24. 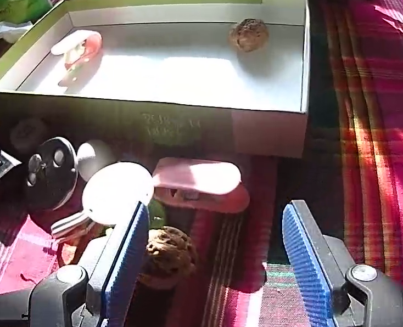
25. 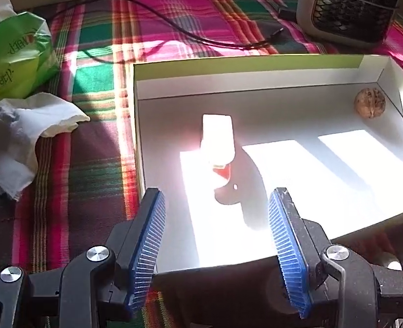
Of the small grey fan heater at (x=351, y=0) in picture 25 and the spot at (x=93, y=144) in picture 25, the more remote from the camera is the small grey fan heater at (x=351, y=0) in picture 25.
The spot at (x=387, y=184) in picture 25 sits 19.5 centimeters from the camera.
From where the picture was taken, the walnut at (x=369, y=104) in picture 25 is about 22.0 centimeters away.
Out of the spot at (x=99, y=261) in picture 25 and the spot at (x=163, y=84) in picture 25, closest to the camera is the spot at (x=99, y=261) in picture 25.
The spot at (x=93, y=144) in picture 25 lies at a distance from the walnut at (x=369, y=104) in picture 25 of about 21.9 centimeters.
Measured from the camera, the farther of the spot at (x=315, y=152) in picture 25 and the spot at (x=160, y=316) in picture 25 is the spot at (x=315, y=152) in picture 25.
